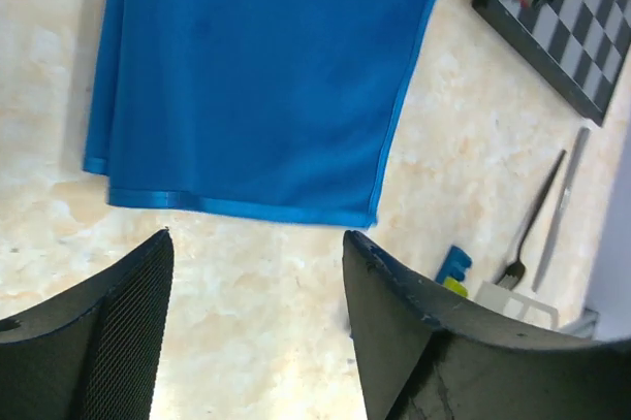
### How much reach is still needed along the approach axis to get level with the cloth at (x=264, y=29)?
6.7in

### Does the direction the gripper faces take it within 2in of the cloth? True or false?
true

